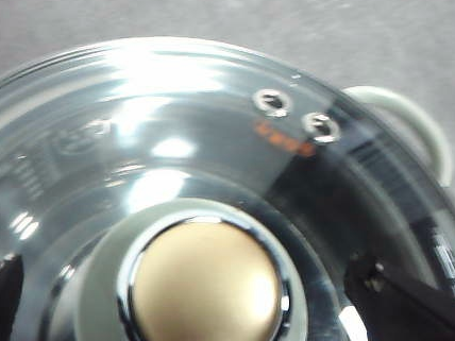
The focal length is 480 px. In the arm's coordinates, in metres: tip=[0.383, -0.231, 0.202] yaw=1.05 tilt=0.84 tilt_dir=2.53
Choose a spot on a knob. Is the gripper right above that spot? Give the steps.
Knob: at (204, 314)
Where the gripper would land: (187, 269)
Gap right in the image ~ 0.005 m
Gap up in the image ~ -0.012 m
Image right, in the arm's axes = (cos(yaw), sin(yaw)) = (cos(1.05), sin(1.05)) = (0.498, 0.867)
Image up, in the arm's axes = (-sin(yaw), cos(yaw)) = (-0.867, 0.498)
Move = gap right * image right + gap up * image up = 0.005 * (0.498, 0.867) + (-0.012) * (-0.867, 0.498) = (0.013, -0.002) m
Goal = tip + move = (0.383, -0.231) + (0.013, -0.002) = (0.396, -0.233) m
Distance to move = sqrt(0.013**2 + (-0.002)**2) = 0.013 m
Lined up (within 0.02 m)? 0.013 < 0.02, so yes
